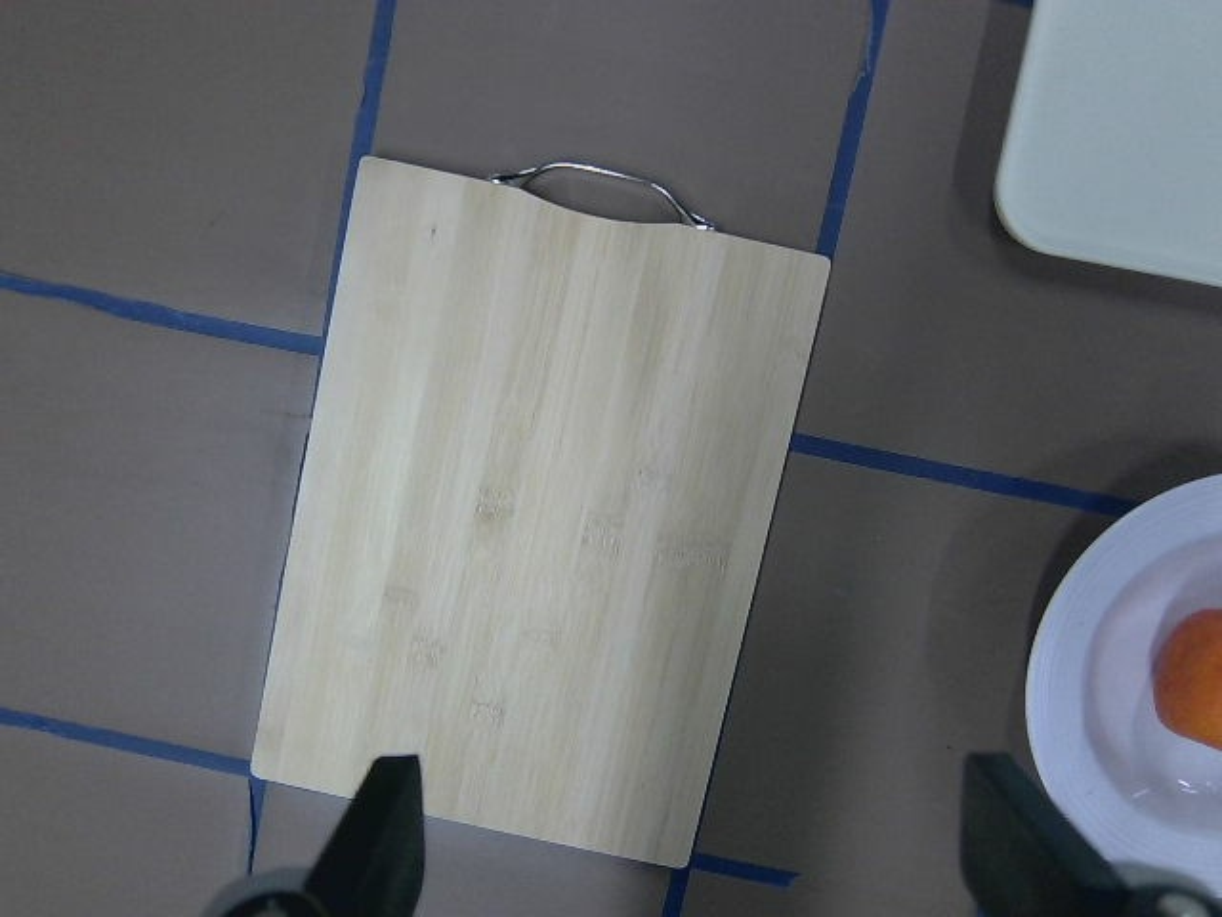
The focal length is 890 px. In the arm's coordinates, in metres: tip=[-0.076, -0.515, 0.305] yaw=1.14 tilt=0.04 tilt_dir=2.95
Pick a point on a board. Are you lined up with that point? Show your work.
Board: at (558, 405)
Going straight down, the gripper lands at: (651, 532)
Error right in the image ≈ -0.046 m
Error up in the image ≈ 0.067 m
Image right, in the arm's axes = (cos(yaw), sin(yaw)) = (cos(1.14), sin(1.14)) = (0.418, 0.909)
Image up, in the arm's axes = (-sin(yaw), cos(yaw)) = (-0.909, 0.418)
Move = error right × image right + error up × image up = -0.046 × (0.418, 0.909) + 0.067 × (-0.909, 0.418) = (-0.080, -0.014) m
Target = tip + move = (-0.076, -0.515) + (-0.080, -0.014) = (-0.156, -0.529) m
Length of the move = √((-0.080)² + (-0.014)²) = 0.081 m
Lined up (within 0.02 m)? 0.081 ≥ 0.02, so no
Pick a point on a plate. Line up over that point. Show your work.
Plate: at (1138, 788)
Going straight down, the gripper lands at: (651, 532)
Error right in the image ≈ 0.251 m
Error up in the image ≈ -0.138 m
Image right, in the arm's axes = (cos(yaw), sin(yaw)) = (cos(1.14), sin(1.14)) = (0.418, 0.909)
Image up, in the arm's axes = (-sin(yaw), cos(yaw)) = (-0.909, 0.418)
Move = error right × image right + error up × image up = 0.251 × (0.418, 0.909) + (-0.138) × (-0.909, 0.418) = (0.230, 0.170) m
Target = tip + move = (-0.076, -0.515) + (0.230, 0.170) = (0.154, -0.345) m
Length of the move = √(0.230² + 0.170²) = 0.286 m
Lined up already (within 0.02 m)? 0.286 ≥ 0.02, so no
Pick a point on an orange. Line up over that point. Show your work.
Orange: at (1190, 658)
Going straight down, the gripper lands at: (651, 532)
Error right in the image ≈ 0.268 m
Error up in the image ≈ -0.066 m
Image right, in the arm's axes = (cos(yaw), sin(yaw)) = (cos(1.14), sin(1.14)) = (0.418, 0.909)
Image up, in the arm's axes = (-sin(yaw), cos(yaw)) = (-0.909, 0.418)
Move = error right × image right + error up × image up = 0.268 × (0.418, 0.909) + (-0.066) × (-0.909, 0.418) = (0.172, 0.216) m
Target = tip + move = (-0.076, -0.515) + (0.172, 0.216) = (0.096, -0.299) m
Length of the move = √(0.172² + 0.216²) = 0.276 m
Lined up already (within 0.02 m)? 0.276 ≥ 0.02, so no
